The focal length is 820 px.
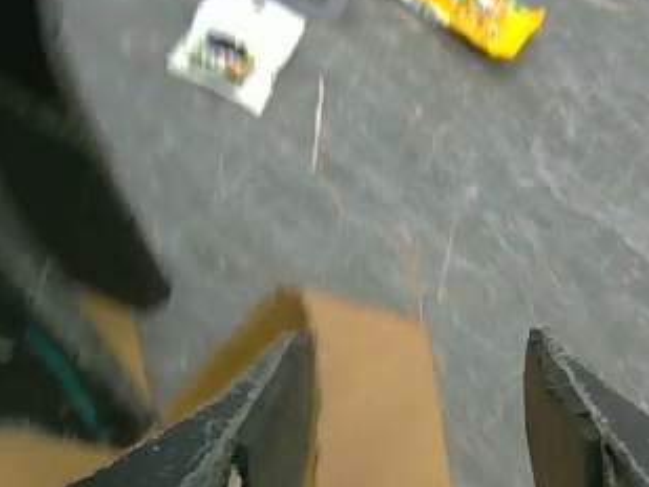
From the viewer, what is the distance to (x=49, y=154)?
0.220 meters

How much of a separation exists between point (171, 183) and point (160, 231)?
1.09 inches

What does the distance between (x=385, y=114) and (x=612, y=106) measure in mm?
184

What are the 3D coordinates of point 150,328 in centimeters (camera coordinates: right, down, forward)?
(-6.6, 3.3, 32.8)

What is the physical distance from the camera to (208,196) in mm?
376

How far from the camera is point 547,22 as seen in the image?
0.568 meters

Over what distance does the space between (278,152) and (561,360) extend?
29.5 cm

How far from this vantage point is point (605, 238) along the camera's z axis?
45.3cm

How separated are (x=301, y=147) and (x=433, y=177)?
0.239 feet

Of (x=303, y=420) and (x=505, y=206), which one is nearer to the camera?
(x=303, y=420)

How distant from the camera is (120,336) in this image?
0.310 meters

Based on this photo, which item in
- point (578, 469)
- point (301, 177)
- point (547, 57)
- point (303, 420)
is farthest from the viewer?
point (547, 57)

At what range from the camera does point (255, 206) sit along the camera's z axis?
38.1 centimetres

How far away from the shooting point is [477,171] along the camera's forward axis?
0.449m

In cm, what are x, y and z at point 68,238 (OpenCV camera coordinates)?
(-6.9, -0.1, 23.3)

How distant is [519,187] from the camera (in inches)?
17.84

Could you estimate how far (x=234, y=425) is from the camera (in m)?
0.103

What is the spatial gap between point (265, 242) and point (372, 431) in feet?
0.535

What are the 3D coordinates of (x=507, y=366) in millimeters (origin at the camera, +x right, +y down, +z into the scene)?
(85, 57, 375)

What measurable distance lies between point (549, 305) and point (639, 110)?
21.2 centimetres

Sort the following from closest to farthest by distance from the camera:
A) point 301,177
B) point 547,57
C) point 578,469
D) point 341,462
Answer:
point 578,469, point 341,462, point 301,177, point 547,57

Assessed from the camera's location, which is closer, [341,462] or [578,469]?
[578,469]

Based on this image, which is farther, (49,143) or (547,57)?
(547,57)
